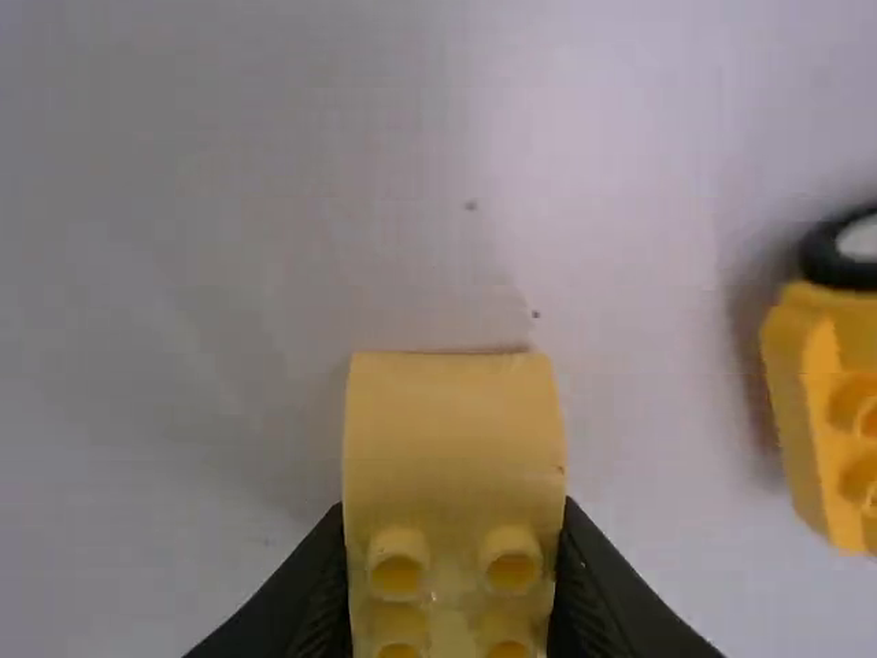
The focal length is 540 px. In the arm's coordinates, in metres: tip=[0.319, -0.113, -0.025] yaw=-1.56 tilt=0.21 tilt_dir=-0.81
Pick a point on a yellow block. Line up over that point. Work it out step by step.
Yellow block: pixel (452, 439)
Spot straight below the gripper: (452, 528)
Gap right in the picture ≈ -0.003 m
Gap up in the picture ≈ 0.026 m
Picture right, in the arm's axes = (cos(yaw), sin(yaw)) = (cos(-1.56), sin(-1.56)) = (0.011, -1.000)
Picture up, in the arm's axes = (-sin(yaw), cos(yaw)) = (1.000, 0.011)
Move = gap right · picture right + gap up · picture up = -0.003 · (0.011, -1.000) + 0.026 · (1.000, 0.011) = (0.026, 0.003) m
Target = tip + move = (0.319, -0.113) + (0.026, 0.003) = (0.345, -0.110) m
Distance to move = √(0.026² + 0.003²) = 0.026 m
Lined up before the move (within 0.02 m)? 0.026 ≥ 0.02, so no
